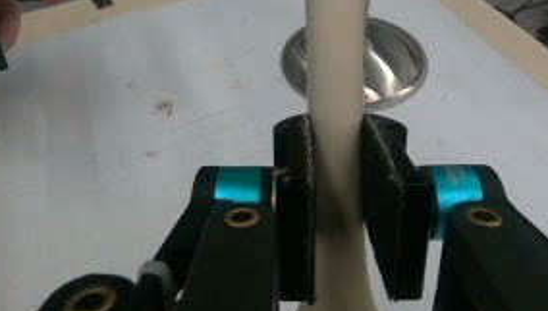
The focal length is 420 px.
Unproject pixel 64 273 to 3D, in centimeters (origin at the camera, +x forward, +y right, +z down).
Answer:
(30.6, -14.7, 8.3)

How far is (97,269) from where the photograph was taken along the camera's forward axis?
306 millimetres

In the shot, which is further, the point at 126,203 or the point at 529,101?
the point at 529,101

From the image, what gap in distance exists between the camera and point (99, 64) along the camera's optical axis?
0.449m

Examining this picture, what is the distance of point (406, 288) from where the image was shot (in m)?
0.079

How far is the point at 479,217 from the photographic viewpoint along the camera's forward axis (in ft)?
0.222

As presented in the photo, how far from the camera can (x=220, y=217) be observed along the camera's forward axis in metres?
0.069

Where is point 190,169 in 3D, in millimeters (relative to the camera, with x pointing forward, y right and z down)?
(355, -70, 11)

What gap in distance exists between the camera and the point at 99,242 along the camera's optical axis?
320 millimetres

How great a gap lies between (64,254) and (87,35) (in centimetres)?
27.6

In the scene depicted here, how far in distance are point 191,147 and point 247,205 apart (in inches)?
12.00

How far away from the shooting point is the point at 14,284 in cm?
30.4

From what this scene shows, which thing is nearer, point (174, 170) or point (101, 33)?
point (174, 170)

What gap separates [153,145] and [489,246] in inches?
13.52

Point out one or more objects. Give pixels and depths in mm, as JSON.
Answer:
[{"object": "handle", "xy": [332, 49], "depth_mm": 94}]

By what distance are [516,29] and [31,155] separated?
52.4 centimetres

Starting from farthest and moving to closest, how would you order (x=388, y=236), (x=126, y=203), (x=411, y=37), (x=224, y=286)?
1. (x=411, y=37)
2. (x=126, y=203)
3. (x=388, y=236)
4. (x=224, y=286)

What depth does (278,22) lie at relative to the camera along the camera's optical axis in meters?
0.476
